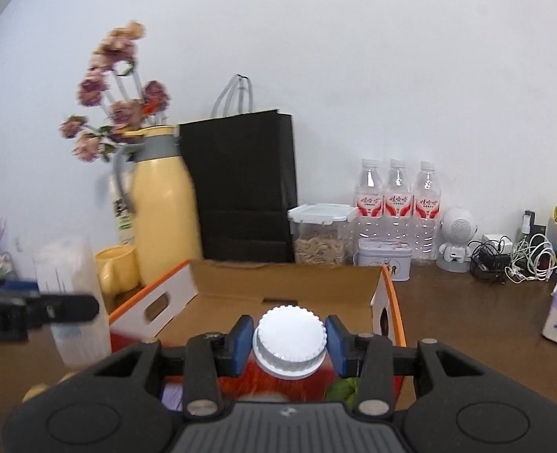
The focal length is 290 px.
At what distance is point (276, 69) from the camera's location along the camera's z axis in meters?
0.63

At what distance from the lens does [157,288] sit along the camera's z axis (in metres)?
0.40

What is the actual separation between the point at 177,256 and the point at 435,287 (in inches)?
19.52

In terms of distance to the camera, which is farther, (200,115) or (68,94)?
(68,94)

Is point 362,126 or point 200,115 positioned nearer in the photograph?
point 362,126

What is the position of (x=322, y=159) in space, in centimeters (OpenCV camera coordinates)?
(10.0, -15.3, 64.9)

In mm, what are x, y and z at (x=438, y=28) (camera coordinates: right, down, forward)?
(360, -472, 487)

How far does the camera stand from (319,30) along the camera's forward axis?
1.877ft

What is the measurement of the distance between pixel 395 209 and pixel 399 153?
13.0 centimetres

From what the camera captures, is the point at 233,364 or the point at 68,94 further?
the point at 68,94

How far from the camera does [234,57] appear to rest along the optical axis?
0.65 metres

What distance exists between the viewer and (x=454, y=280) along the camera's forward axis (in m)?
0.51

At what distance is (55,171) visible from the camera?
94.0cm

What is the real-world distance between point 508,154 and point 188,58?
0.84m

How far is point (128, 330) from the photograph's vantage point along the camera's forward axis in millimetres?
324

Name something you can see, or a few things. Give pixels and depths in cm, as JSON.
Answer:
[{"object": "red-labelled jar", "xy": [290, 339], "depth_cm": 12.9}]

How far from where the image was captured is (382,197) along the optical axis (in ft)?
1.94

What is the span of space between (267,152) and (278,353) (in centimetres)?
48.1
